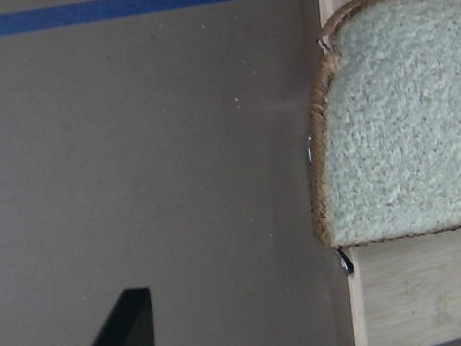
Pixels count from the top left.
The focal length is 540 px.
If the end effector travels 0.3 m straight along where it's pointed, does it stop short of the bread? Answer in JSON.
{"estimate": false}
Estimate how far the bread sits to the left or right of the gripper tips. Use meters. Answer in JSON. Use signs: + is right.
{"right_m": 0.060}
